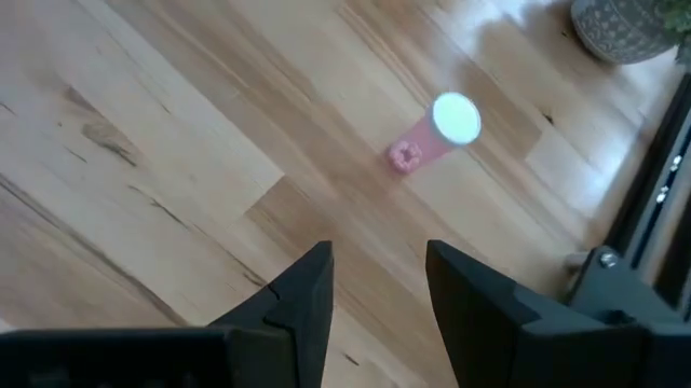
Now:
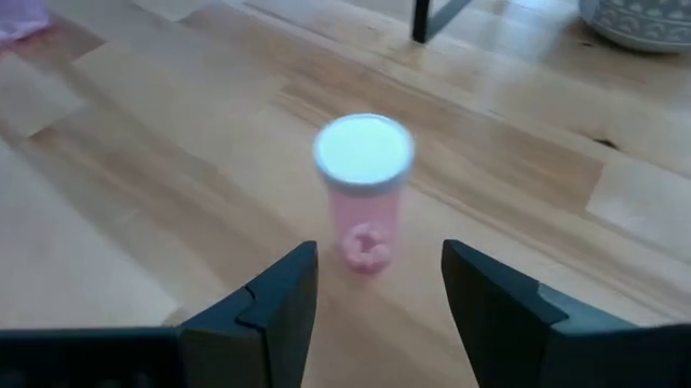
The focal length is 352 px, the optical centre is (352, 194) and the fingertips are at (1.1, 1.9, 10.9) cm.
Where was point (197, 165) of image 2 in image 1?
[282, 61]
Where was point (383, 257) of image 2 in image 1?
[415, 165]
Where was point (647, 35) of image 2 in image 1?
[600, 45]
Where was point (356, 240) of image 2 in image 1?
[401, 153]
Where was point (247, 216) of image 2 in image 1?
[326, 116]
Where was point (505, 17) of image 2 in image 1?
out of view
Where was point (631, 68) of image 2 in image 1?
[582, 64]
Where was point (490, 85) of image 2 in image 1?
[496, 49]
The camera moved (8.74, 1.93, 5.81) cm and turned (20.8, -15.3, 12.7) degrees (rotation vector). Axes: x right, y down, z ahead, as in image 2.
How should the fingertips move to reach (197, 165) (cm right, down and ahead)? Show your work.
In image 1: (282, 61)
Lens distortion: small
Without the rotation = (282, 61) rotated by (-20.8, 15.3, -12.7) degrees = (367, 203)
Parallax in x = 367 − 197 = 170 px
Pixels from centre = 367 − 352 = 15 px
Depth = (focal length × move right − pixels from centre × move ahead) / parallax = (352 × 8.74 − 15 × 5.81) / 170 = (3076.48 − 87.15) / 170 = 2989.33 / 170 = 17.6 cm
Right of the camera = (x − centre x) × depth / focal length = (197 − 352) × 17.6 / 352 = -7.8 cm
Down from the camera = (y − centre y) × depth / focal length = (165 − 194) × 17.6 / 352 = -1.5 cm
Offset = (right, down, depth) − fingertips = (-7.8, -1.5, 17.6) − (1.1, 1.9, 10.9) = (-8.9, -3.4, 6.7) cm
Between the fingers? no
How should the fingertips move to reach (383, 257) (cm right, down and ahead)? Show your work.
In image 1: (415, 165)
Lens distortion: small
Without the rotation = (415, 165) rotated by (-20.8, 15.3, -12.7) degrees = (529, 272)
Parallax in x = 529 − 383 = 146 px
Pixels from centre = 529 − 352 = 177 px
Depth = (focal length × move right − pixels from centre × move ahead) / parallax = (352 × 8.74 − 177 × 5.81) / 146 = (3076.48 − 1028.37) / 146 = 2048.11 / 146 = 14.0 cm
Right of the camera = (x − centre x) × depth / focal length = (383 − 352) × 14.0 / 352 = 1.2 cm
Down from the camera = (y − centre y) × depth / focal length = (257 − 194) × 14.0 / 352 = 2.5 cm
Offset = (right, down, depth) − fingertips = (1.2, 2.5, 14.0) − (1.1, 1.9, 10.9) = (0.1, 0.6, 3.1) cm
Between the fingers? no
